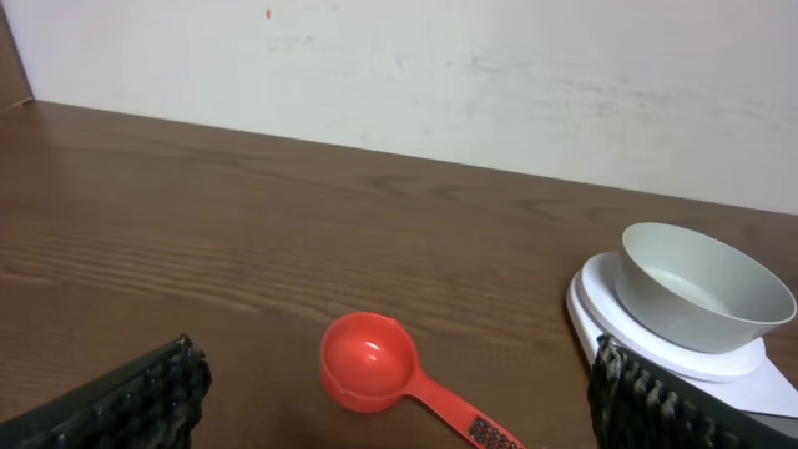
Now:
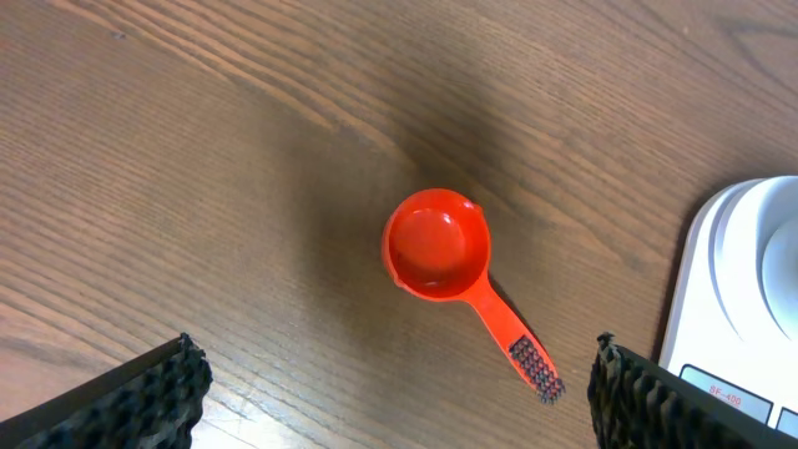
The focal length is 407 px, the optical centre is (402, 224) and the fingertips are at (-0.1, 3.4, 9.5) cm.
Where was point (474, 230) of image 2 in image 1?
[396, 337]
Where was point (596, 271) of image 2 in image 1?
[516, 359]
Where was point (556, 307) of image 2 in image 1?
[497, 394]
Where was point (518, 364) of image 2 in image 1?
[484, 446]
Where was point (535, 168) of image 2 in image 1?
[433, 302]
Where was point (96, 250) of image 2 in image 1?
out of view
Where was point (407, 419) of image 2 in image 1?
out of view
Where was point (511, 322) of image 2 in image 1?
[460, 405]
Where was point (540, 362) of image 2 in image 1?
[505, 440]
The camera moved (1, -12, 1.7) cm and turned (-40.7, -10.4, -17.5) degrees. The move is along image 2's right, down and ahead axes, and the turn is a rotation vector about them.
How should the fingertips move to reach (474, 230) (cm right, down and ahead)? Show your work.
Same point in image 1: (396, 337)
Lens distortion: small
With the camera's turn undone = (396, 337) rotated by (40.7, 10.4, 17.5) degrees = (486, 41)
Shift in y = 41 - 230 = -189 px
Pixels from centre = 41 - 224 = -183 px
Depth = (focal length * move down - pixels from centre * move ahead) / shift = (407 * (-12) - (-183) * 1.7) / (-189) = (-4884 - (-311.1)) / (-189) = -4572.9 / (-189) = 24.2 cm
Right of the camera = (x - centre x) * depth / focal length = (474 - 402) * 24.2 / 407 = 4.3 cm
Down from the camera = (y - centre y) * depth / focal length = (230 - 224) * 24.2 / 407 = 0.4 cm
From the fingertips = (right, down, depth) - fingertips = (4.3, 0.4, 24.2) - (-0.1, 3.4, 9.5) = (4.4, -3.0, 14.7) cm
If I closed now, would that point be between the fingertips? no
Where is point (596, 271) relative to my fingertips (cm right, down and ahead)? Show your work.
Same point in image 1: (516, 359)
Lens distortion: small
With the camera's turn undone = (516, 359) rotated by (40.7, 10.4, 17.5) degrees = (599, 104)
Shift in y = 104 - 271 = -167 px
Pixels from centre = 104 - 224 = -120 px
Depth = (focal length * move down - pixels from centre * move ahead) / shift = (407 * (-12) - (-120) * 1.7) / (-167) = (-4884 - (-204)) / (-167) = -4680 / (-167) = 28.0 cm
Right of the camera: about 13.5 cm
Down from the camera: about 3.2 cm
From the fingertips = (right, down, depth) - fingertips = (13.5, 3.2, 28.0) - (-0.1, 3.4, 9.5) = (13.6, -0.2, 18.5) cm
If I closed now, would that point be between the fingertips? no
